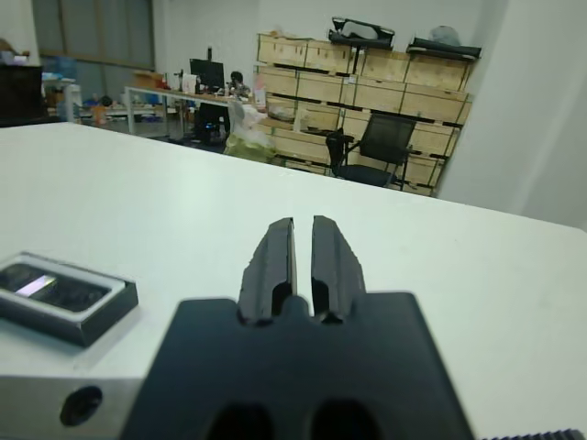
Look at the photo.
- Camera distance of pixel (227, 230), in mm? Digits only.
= 351
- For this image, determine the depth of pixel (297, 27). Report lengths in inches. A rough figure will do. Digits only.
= 117
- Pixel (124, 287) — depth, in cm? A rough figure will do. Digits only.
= 20
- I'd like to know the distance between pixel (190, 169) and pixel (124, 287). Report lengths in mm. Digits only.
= 412
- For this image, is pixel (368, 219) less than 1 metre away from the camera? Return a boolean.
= true
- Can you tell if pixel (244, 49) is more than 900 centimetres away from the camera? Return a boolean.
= false
